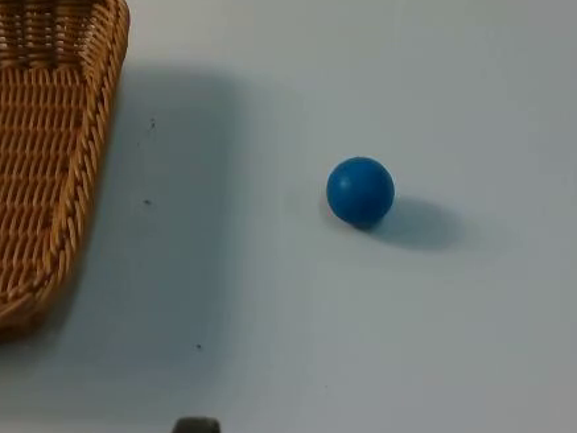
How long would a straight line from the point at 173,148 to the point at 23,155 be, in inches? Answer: around 3.8 inches
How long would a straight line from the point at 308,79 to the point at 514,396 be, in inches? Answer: around 10.9 inches
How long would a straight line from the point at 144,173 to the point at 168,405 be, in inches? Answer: around 6.7 inches
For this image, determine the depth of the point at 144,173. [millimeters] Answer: around 526 millimeters
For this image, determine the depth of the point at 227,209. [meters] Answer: around 0.512 meters
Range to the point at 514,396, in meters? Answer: around 0.441 meters
